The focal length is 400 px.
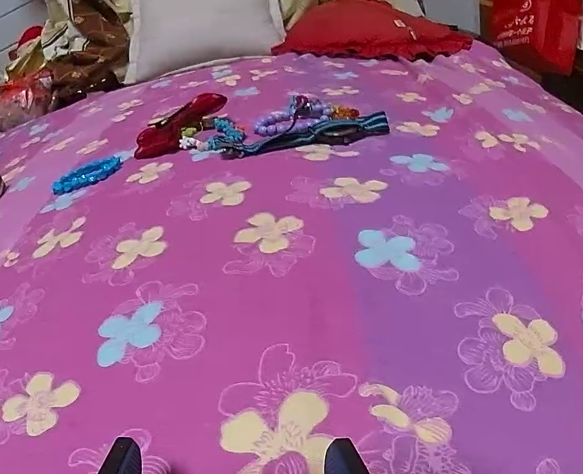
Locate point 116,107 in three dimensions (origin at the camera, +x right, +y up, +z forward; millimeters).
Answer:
(-278, 235, 607)

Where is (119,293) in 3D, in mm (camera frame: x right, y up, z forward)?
(-97, -29, 209)

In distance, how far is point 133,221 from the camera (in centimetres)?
27.5

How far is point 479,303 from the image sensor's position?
0.597ft

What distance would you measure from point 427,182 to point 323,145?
0.334 ft

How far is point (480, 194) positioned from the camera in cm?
26.8

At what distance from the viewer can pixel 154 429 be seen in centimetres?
13.8

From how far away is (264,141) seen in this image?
0.344m

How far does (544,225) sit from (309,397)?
0.674 ft

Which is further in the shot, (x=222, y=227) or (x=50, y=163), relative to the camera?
(x=50, y=163)

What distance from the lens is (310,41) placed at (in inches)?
30.48

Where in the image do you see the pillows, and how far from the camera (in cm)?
(207, 20), 91.5 cm

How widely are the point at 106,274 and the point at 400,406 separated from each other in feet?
0.604

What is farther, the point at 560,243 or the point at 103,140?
the point at 103,140

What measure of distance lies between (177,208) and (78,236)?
79mm

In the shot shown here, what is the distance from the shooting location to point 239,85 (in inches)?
22.48

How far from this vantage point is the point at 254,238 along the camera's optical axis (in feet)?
0.780

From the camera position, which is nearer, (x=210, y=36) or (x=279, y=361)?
(x=279, y=361)
